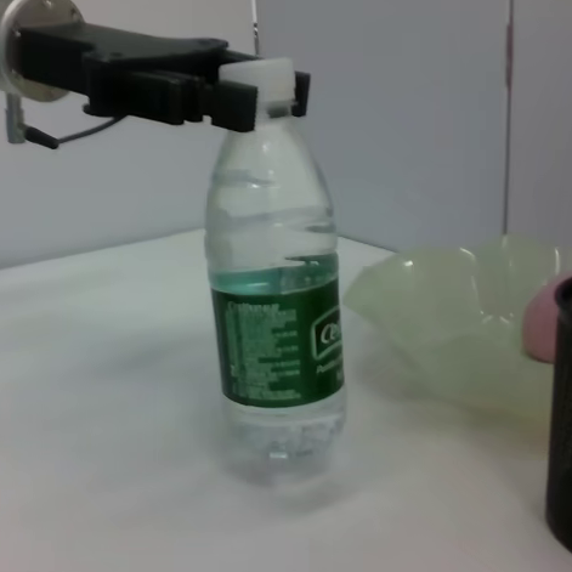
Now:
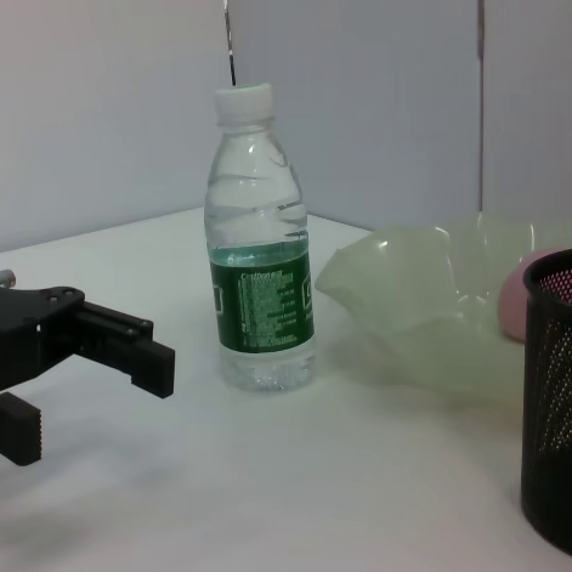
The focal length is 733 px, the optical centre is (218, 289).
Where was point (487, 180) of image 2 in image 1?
[513, 203]
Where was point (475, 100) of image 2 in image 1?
[502, 125]
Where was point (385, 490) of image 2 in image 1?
[412, 500]
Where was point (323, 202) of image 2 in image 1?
[348, 221]
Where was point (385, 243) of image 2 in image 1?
[410, 263]
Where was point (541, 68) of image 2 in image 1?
[568, 96]
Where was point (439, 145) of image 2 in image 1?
[465, 168]
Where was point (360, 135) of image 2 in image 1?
[386, 157]
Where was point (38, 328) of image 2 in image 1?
moved
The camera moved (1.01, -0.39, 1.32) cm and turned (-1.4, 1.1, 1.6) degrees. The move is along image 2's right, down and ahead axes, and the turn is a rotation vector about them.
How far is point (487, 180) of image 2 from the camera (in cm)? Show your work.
Same point in image 1: (513, 203)
Lens distortion: small
Corrected for the turn = (513, 203) rotated by (1.4, -1.1, -1.6) degrees = (495, 178)
Parallax in x = 495 - 487 = 8 px, too small to triangulate
Estimated depth: about 59.5 cm
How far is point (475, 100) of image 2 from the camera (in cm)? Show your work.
Same point in image 1: (502, 125)
Lens distortion: small
Corrected for the turn = (502, 125) rotated by (1.4, -1.1, -1.6) degrees = (483, 100)
Parallax in x = 483 - 475 = 8 px, too small to triangulate
Estimated depth: about 58.4 cm
